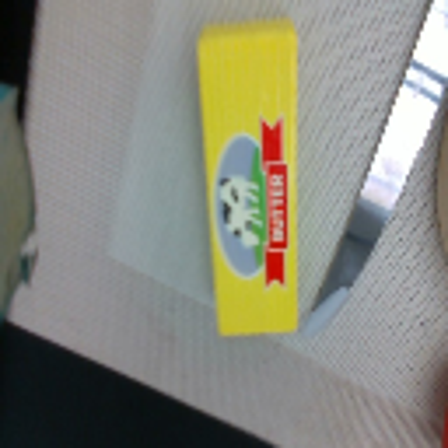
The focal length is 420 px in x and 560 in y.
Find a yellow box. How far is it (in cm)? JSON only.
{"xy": [246, 71], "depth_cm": 15.9}
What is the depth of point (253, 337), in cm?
21.5
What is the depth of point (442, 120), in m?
0.185
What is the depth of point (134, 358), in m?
0.211
